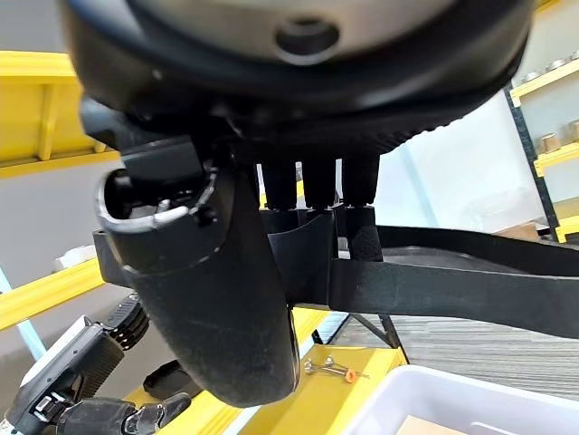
Out of the surface at <419, 105> and the surface at <513, 290>, the one further from the camera is the surface at <513, 290>.
Relative to the camera, the surface at <406, 127> sits at a depth of 6 cm.
Measured from the camera, the closer of the surface at <561, 246> and the surface at <364, 275> is the surface at <364, 275>.
